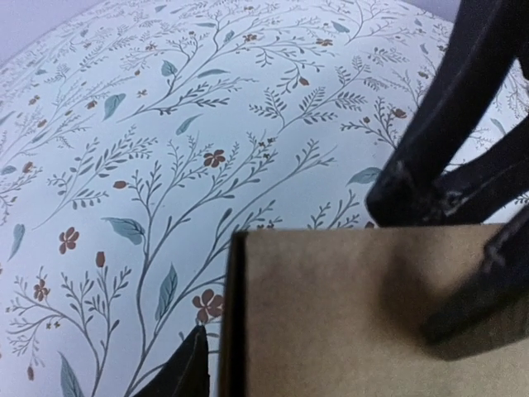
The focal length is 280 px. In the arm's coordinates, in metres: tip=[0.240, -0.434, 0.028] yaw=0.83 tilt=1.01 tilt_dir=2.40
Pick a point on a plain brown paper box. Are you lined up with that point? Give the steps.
Plain brown paper box: pixel (324, 326)
Going straight down, the gripper lands at: (263, 340)
Offset right in the picture ≈ 0.010 m
Offset up in the picture ≈ -0.002 m
Picture right, in the arm's axes = (cos(yaw), sin(yaw)) = (cos(0.83), sin(0.83)) = (0.675, 0.738)
Picture up, in the arm's axes = (-sin(yaw), cos(yaw)) = (-0.738, 0.675)
Move = offset right * picture right + offset up * picture up = 0.010 * (0.675, 0.738) + (-0.002) * (-0.738, 0.675) = (0.008, 0.006) m
New position = tip + move = (0.240, -0.434) + (0.008, 0.006) = (0.248, -0.428) m
Distance to move = sqrt(0.008^2 + 0.006^2) = 0.010 m
Lined up (within 0.02 m)? 0.010 < 0.02, so yes
